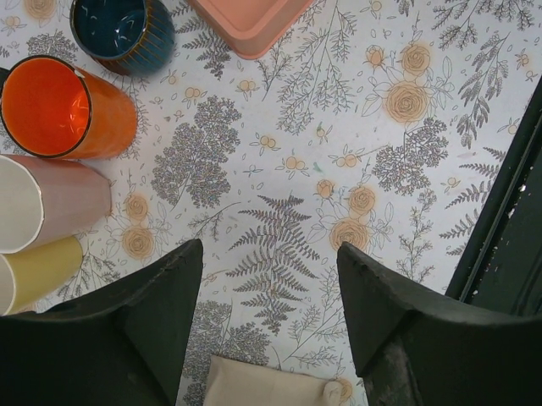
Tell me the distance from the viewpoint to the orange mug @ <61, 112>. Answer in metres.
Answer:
0.349m
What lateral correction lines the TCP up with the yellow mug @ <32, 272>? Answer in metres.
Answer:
0.224m left
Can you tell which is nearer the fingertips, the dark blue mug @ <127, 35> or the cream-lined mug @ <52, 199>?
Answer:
The cream-lined mug
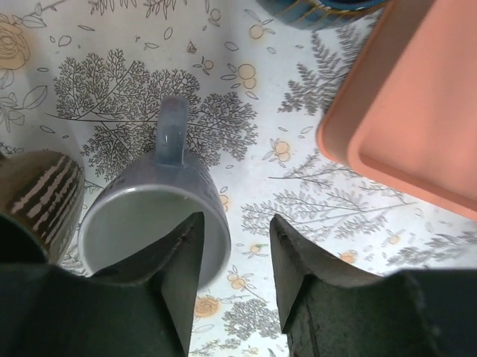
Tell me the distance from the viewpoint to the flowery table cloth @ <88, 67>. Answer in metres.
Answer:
0.175m
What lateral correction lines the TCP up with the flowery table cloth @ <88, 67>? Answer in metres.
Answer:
0.090m left
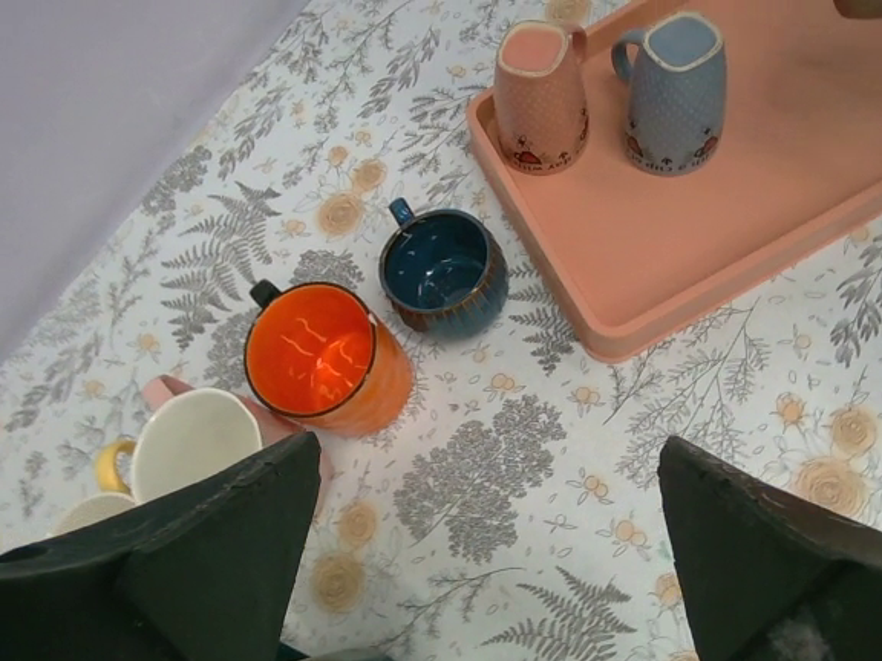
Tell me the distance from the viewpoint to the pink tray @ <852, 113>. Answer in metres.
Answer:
0.417m
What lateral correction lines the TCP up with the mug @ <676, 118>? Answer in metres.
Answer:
0.117m right
